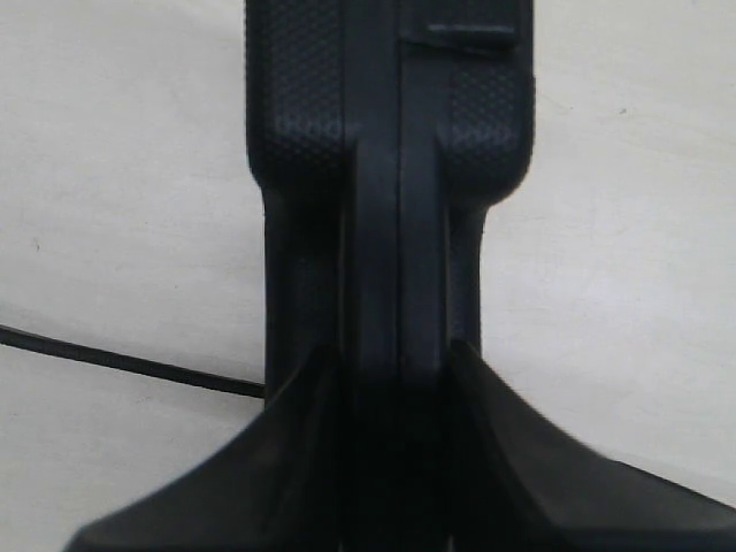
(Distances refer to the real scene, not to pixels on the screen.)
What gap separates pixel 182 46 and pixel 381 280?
26.0cm

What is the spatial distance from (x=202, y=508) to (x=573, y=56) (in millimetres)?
345

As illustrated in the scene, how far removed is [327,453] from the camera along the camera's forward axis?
0.094 m

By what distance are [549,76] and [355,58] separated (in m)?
0.260

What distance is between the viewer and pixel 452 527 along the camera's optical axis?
0.107 metres

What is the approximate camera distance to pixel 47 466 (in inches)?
11.76

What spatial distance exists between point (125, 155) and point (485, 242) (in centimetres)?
20.6

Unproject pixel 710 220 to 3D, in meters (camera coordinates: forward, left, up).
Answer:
(0.348, -0.209, 0.019)

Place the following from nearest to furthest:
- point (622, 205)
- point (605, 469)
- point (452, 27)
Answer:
1. point (605, 469)
2. point (452, 27)
3. point (622, 205)

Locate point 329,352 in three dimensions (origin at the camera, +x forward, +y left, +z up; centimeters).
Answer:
(11.2, 0.7, -2.0)

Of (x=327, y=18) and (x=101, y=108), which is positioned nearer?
(x=327, y=18)

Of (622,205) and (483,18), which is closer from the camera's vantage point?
(483,18)

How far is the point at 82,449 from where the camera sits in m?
0.301

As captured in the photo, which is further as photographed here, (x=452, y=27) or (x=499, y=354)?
(x=499, y=354)

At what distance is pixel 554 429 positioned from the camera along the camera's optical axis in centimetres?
8.0

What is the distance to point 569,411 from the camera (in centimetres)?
33.5

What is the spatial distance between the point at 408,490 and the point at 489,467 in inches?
1.42

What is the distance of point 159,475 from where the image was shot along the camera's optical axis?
1.002 ft

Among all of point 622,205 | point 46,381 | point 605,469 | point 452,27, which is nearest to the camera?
point 605,469

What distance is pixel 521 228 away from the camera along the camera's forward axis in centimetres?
33.4

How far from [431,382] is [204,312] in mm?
228

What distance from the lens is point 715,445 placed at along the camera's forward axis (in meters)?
0.346

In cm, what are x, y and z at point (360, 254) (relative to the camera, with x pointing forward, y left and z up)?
(10.8, 0.1, -0.1)
